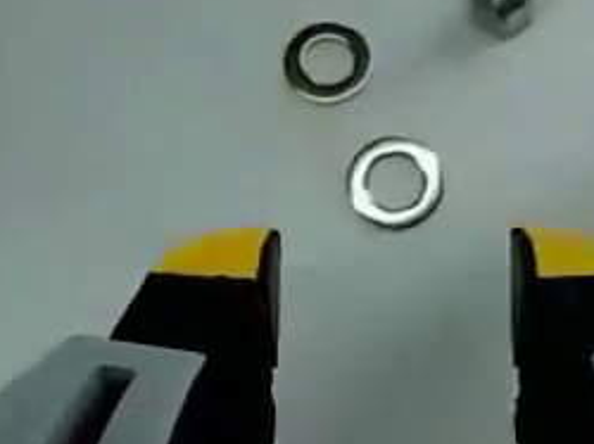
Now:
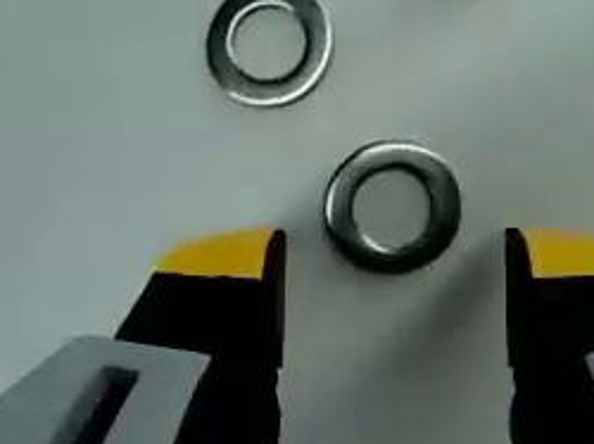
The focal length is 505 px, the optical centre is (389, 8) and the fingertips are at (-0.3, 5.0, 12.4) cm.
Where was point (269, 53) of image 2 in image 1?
[328, 69]
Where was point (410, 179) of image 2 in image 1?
[411, 165]
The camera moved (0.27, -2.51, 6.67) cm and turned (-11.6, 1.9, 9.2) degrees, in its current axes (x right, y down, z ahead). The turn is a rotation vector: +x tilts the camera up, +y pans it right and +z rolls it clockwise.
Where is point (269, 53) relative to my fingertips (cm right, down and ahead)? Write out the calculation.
Match in image 1: (328, 69)
Lens distortion: small
Corrected for the turn = (328, 69) rotated by (11.6, -1.9, -9.2) degrees = (314, -23)
Disparity in y = -23 - 53 = -76 px
Pixels from centre = -23 - 8 = -31 px
Depth = (focal length · move down - pixels from centre · move ahead) / disparity = (505 · (-2.51) - (-31) · 6.67) / (-76) = (-1267.55 - (-206.77)) / (-76) = -1060.78 / (-76) = 14.0 cm
Right of the camera = (x - centre x) · depth / focal length = (269 - 389) · 14.0 / 505 = -3.3 cm
Down from the camera = (y - centre y) · depth / focal length = (53 - 8) · 14.0 / 505 = 1.2 cm
From the fingertips = (right, down, depth) - fingertips = (-3.3, 1.2, 14.0) - (-0.3, 5.0, 12.4) = (-3.0, -3.8, 1.6) cm
Is that point where the fingertips would close? no
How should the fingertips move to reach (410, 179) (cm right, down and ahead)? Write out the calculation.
Match in image 1: (411, 165)
Lens distortion: small
Corrected for the turn = (411, 165) rotated by (11.6, -1.9, -9.2) degrees = (410, 54)
Disparity in y = 54 - 179 = -125 px
Pixels from centre = 54 - 8 = 46 px
Depth = (focal length · move down - pixels from centre · move ahead) / disparity = (505 · (-2.51) - 46 · 6.67) / (-125) = (-1267.55 - 306.82) / (-125) = -1574.37 / (-125) = 12.6 cm
Right of the camera = (x - centre x) · depth / focal length = (410 - 389) · 12.6 / 505 = 0.5 cm
Down from the camera = (y - centre y) · depth / focal length = (179 - 8) · 12.6 / 505 = 4.3 cm
From the fingertips = (right, down, depth) - fingertips = (0.5, 4.3, 12.6) - (-0.3, 5.0, 12.4) = (0.8, -0.7, 0.2) cm
Is that point where the fingertips would close? yes
